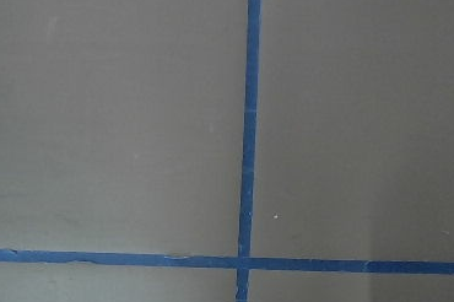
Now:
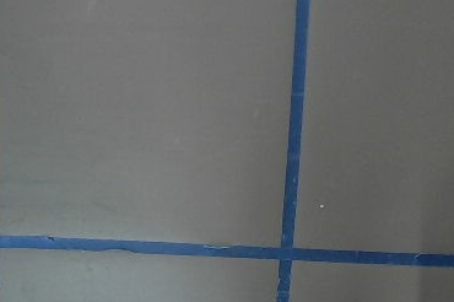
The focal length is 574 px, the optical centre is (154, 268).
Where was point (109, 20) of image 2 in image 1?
[69, 40]
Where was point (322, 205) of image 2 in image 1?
[276, 216]
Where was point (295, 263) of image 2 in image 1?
[251, 272]
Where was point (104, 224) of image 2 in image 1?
[67, 236]
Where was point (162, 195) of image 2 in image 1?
[122, 208]
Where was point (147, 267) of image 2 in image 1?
[109, 277]
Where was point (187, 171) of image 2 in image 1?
[146, 184]
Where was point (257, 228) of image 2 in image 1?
[214, 239]
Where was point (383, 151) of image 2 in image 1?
[332, 164]
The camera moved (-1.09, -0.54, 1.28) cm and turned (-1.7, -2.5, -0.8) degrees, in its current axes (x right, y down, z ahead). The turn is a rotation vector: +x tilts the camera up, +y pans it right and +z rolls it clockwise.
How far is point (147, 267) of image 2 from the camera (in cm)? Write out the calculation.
Match in image 1: (109, 277)
Lens distortion: small
Without the rotation = (109, 277) rotated by (1.7, 2.5, 0.8) degrees = (134, 260)
Disparity in x = 134 - 147 = -13 px
Pixels from centre = 134 - 154 = -20 px
Depth = (focal length × move right - pixels from centre × move ahead) / disparity = (574 × (-1.09) - (-20) × 1.28) / (-13) = (-625.66 - (-25.6)) / (-13) = -600.06 / (-13) = 46.2 cm
